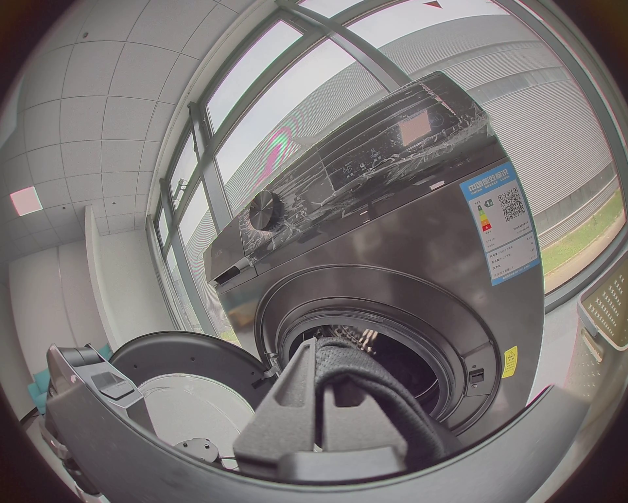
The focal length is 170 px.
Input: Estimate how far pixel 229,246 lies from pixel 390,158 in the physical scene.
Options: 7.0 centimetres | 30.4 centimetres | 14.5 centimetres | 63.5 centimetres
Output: 30.4 centimetres
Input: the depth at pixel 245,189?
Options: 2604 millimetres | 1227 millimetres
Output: 1227 millimetres
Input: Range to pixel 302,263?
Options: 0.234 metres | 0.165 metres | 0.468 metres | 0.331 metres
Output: 0.234 metres
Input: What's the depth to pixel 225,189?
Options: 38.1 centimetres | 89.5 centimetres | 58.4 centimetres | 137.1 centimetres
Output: 137.1 centimetres
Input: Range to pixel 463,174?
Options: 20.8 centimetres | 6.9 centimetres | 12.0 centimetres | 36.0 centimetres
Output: 12.0 centimetres
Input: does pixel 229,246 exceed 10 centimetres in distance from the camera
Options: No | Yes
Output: Yes
